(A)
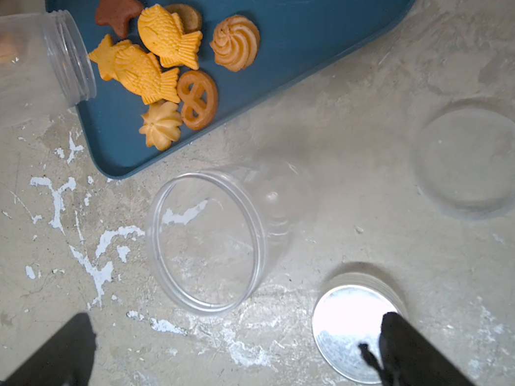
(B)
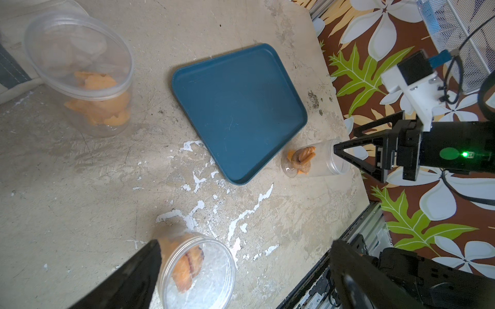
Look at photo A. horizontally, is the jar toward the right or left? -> Left
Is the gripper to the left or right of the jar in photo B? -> Right
